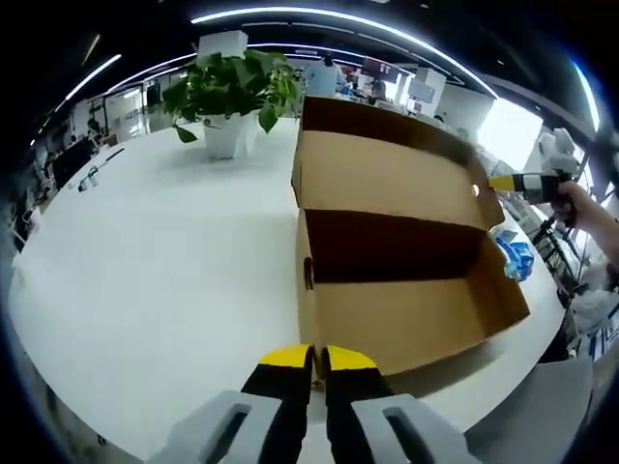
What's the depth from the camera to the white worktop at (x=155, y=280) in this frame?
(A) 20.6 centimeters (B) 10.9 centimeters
A
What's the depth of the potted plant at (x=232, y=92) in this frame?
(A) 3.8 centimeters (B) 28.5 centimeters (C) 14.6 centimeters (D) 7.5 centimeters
B
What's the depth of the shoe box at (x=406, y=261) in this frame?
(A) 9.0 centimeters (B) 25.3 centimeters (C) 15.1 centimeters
B
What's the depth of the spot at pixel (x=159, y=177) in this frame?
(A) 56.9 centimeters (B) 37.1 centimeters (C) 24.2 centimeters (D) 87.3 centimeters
B
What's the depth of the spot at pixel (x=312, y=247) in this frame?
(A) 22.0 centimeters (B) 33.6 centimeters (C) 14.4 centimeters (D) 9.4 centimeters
A
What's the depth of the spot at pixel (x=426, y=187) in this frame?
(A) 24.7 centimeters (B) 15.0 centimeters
A
